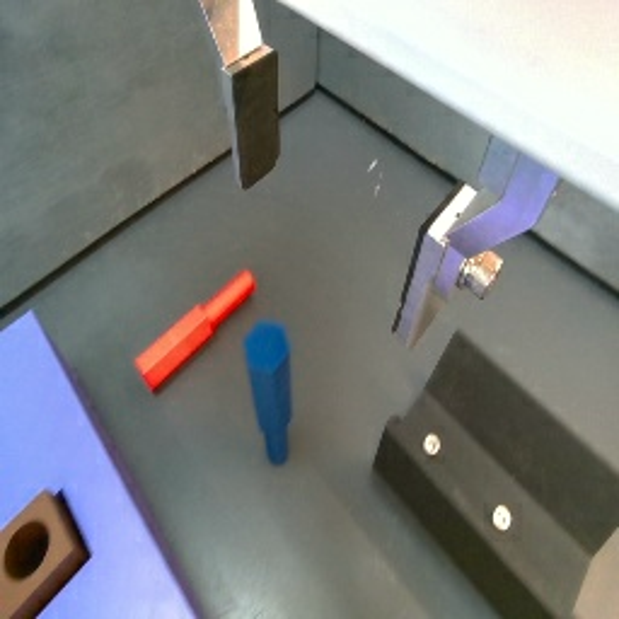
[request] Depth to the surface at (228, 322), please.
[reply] 31 cm.
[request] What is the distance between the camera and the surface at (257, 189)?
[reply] 38 cm.
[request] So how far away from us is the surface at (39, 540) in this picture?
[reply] 18 cm.
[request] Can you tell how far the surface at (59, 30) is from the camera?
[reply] 32 cm.
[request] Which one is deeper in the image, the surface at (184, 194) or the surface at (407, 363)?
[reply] The surface at (184, 194).
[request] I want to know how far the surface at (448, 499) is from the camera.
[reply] 20 cm.
